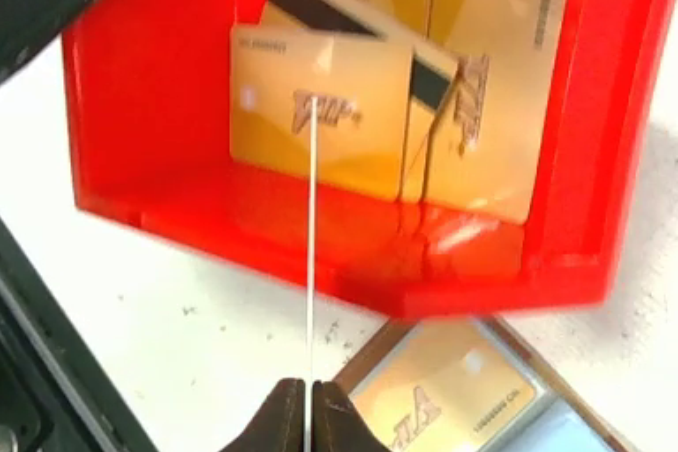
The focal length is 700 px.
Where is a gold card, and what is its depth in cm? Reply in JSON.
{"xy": [449, 389], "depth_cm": 29.8}
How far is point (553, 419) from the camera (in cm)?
27.9
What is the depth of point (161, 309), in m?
0.387
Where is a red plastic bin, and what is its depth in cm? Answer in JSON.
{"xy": [150, 50], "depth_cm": 24.7}
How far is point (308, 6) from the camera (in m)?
0.250
